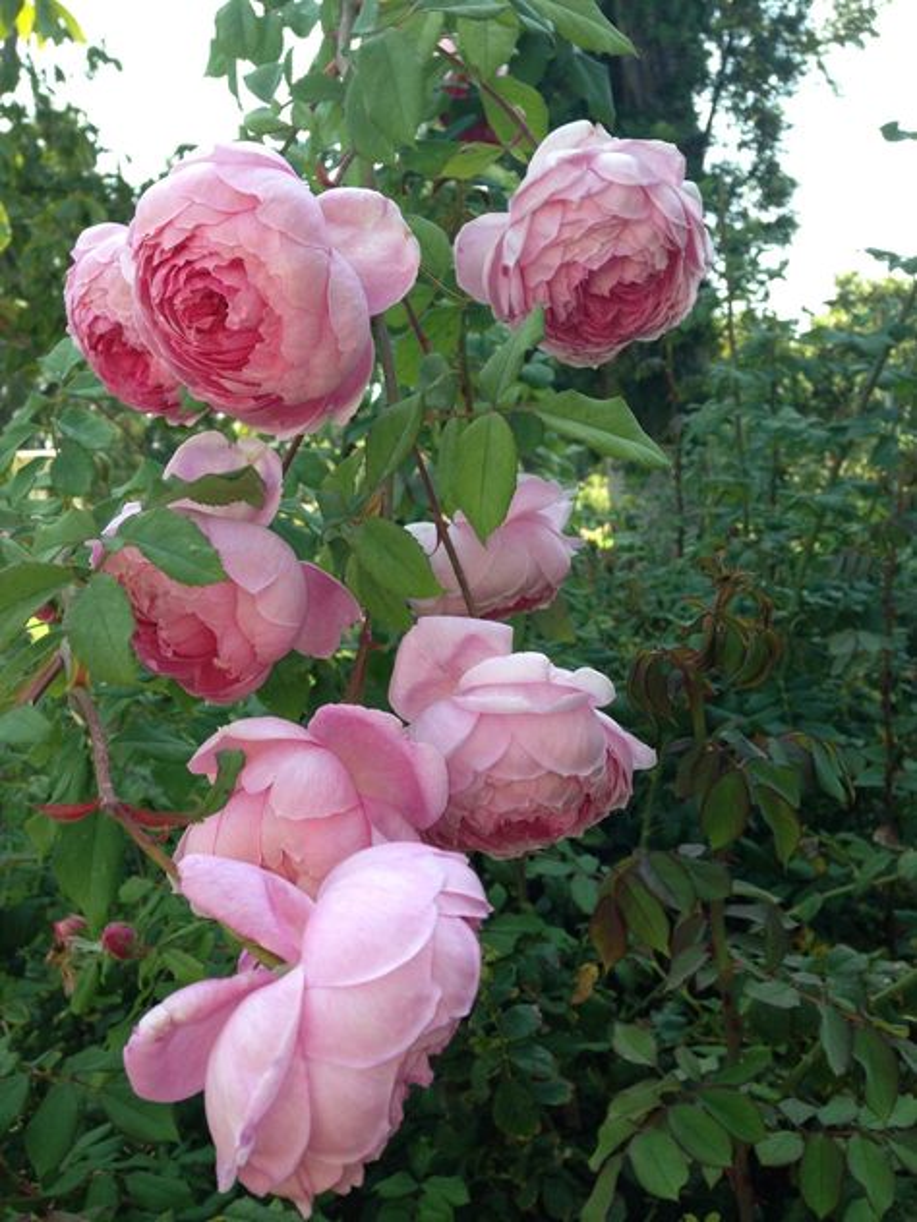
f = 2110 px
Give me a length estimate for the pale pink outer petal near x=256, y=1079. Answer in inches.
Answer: Approx. 2.2 in
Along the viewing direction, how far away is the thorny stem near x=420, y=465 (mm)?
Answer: Approx. 723 mm
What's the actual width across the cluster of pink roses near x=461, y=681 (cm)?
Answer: Approx. 15.8 cm
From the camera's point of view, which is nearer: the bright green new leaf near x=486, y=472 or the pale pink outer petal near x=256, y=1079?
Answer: The pale pink outer petal
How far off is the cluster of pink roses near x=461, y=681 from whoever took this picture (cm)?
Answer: Approx. 66.4 cm
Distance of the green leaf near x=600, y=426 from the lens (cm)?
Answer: Approx. 71.9 cm
